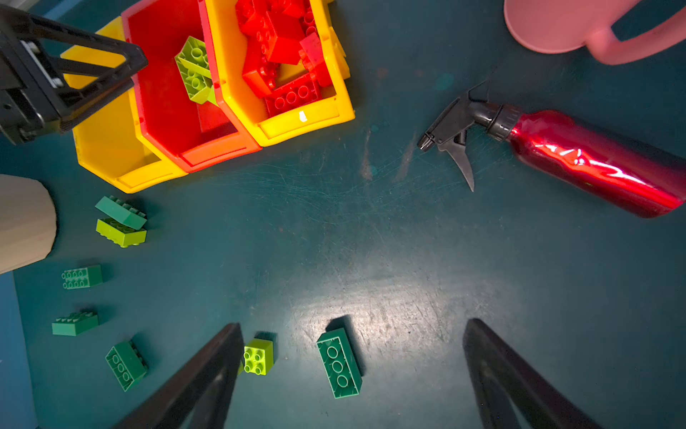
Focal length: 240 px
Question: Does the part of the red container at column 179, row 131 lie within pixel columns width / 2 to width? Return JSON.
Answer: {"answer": "no"}

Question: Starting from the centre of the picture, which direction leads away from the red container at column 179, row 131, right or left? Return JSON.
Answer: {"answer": "right"}

